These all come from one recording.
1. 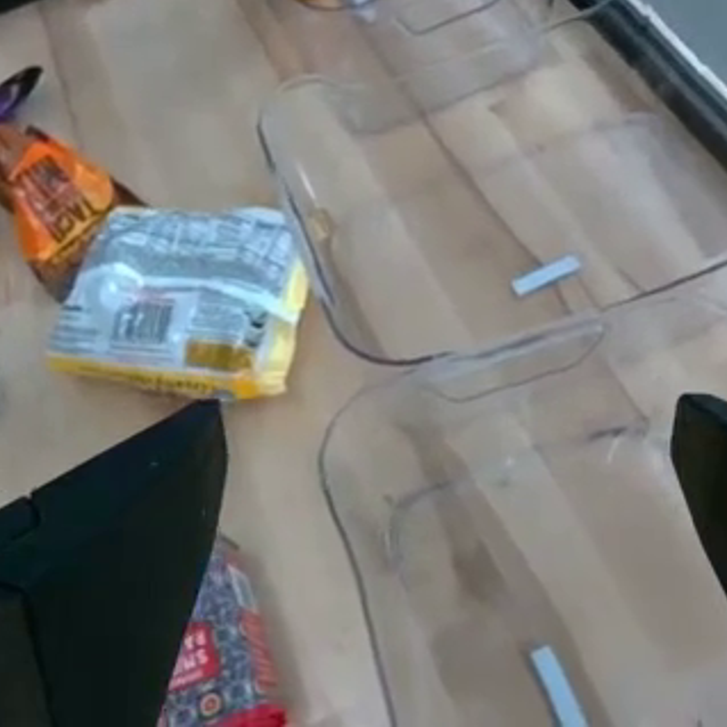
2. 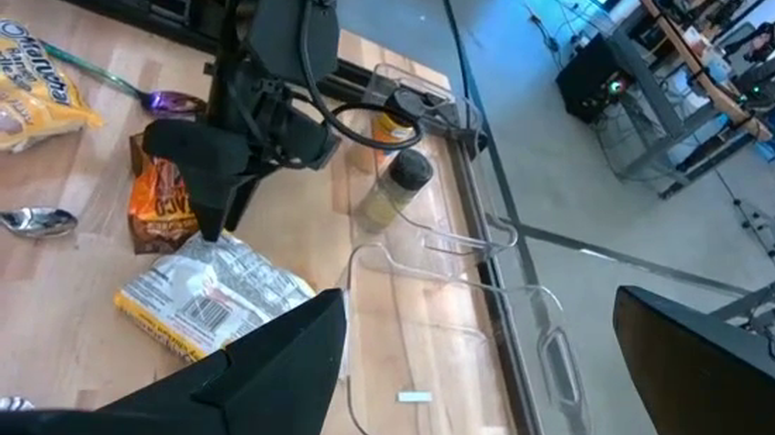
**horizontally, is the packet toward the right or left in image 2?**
Left.

